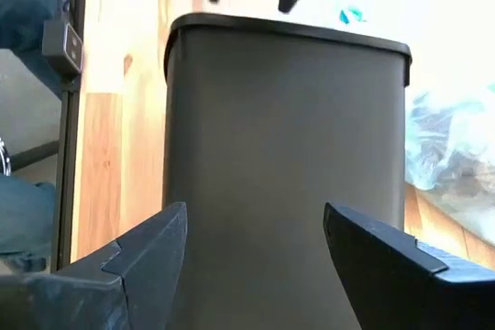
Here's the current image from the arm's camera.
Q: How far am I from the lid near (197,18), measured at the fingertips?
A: Straight-line range from the fingertips to the lid near (197,18): 176 millimetres.
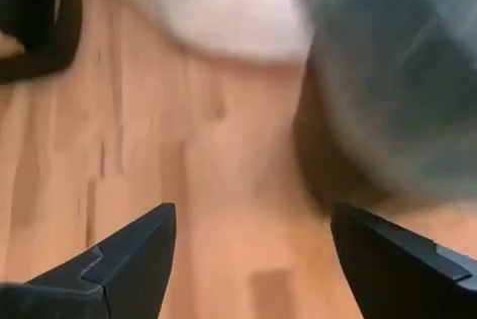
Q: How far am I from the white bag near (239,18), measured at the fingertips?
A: Straight-line range from the fingertips to the white bag near (239,18): 331 millimetres.
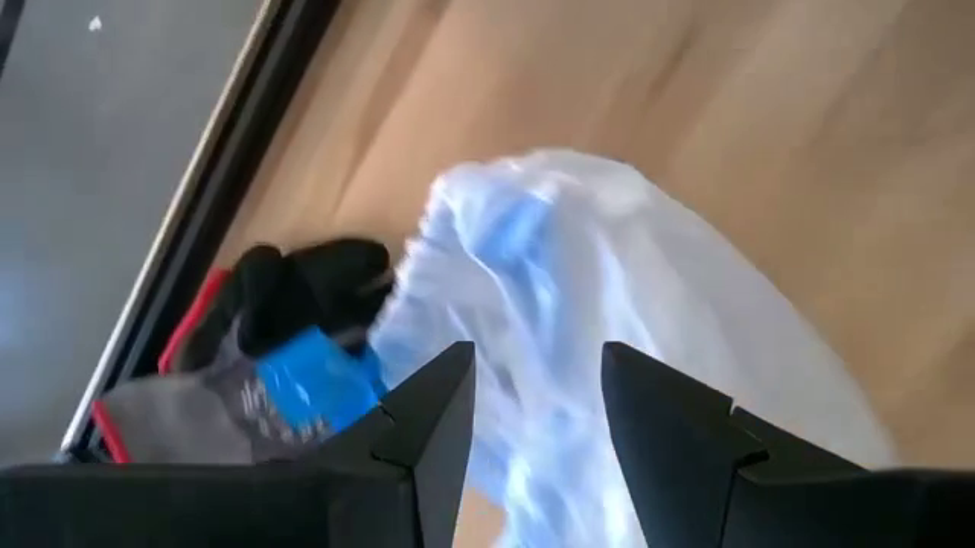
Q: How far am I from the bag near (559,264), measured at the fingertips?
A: Straight-line range from the fingertips to the bag near (559,264): 52 millimetres.
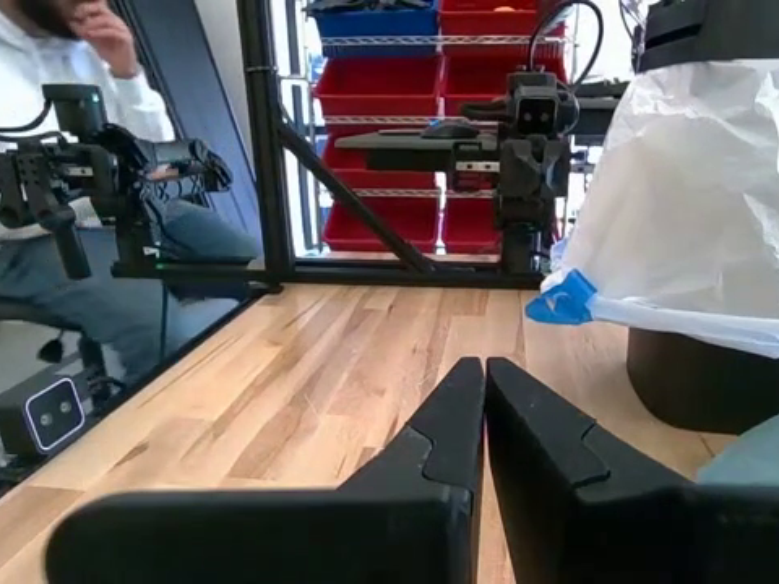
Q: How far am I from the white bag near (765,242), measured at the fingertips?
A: Straight-line range from the fingertips to the white bag near (765,242): 277 millimetres.
